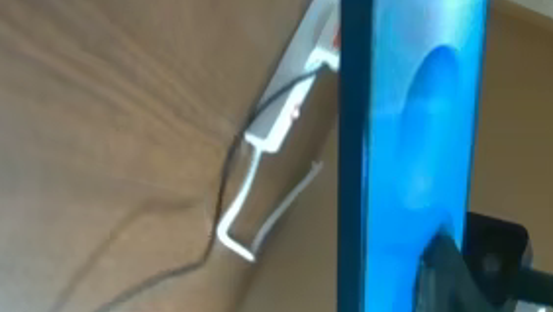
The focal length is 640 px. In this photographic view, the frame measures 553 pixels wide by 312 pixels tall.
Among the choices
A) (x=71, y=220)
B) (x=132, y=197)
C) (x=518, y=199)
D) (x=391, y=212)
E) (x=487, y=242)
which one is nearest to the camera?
(x=391, y=212)

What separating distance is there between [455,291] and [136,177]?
11.29 inches

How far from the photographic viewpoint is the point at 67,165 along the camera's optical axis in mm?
361

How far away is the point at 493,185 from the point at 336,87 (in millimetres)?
278

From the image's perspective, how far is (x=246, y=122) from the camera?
60.5cm

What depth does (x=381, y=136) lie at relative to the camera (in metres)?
0.143

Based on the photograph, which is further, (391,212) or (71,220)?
(71,220)

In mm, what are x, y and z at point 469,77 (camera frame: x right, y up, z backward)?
(57, 23, -183)

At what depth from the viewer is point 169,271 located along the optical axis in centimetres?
60.1

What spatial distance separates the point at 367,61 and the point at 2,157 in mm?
231

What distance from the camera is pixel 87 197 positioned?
1.297ft

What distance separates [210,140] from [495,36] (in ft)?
2.013

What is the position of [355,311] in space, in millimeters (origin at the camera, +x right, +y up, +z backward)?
(20, -39, -160)

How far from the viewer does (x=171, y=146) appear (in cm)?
47.4

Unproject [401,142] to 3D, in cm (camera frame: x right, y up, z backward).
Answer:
(3.0, 0.3, -15.2)

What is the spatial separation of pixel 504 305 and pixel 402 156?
14.6 cm

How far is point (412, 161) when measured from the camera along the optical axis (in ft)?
0.532

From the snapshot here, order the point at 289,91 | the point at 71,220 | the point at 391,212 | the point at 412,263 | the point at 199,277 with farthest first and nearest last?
the point at 199,277
the point at 289,91
the point at 71,220
the point at 412,263
the point at 391,212

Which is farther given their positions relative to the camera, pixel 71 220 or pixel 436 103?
pixel 71 220

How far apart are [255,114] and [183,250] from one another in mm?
143

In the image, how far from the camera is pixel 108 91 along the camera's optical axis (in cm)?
36.5

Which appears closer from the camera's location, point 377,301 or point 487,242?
point 377,301

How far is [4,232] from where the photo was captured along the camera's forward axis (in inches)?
13.29
